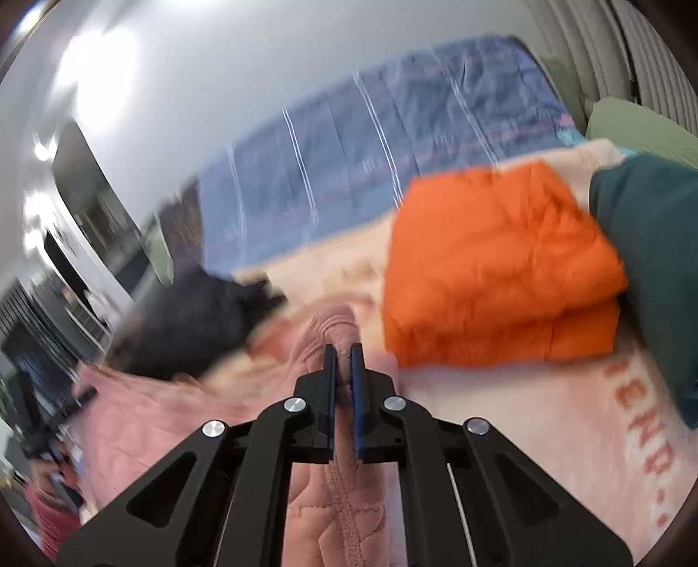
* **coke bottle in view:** No
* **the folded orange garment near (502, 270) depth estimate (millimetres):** 169
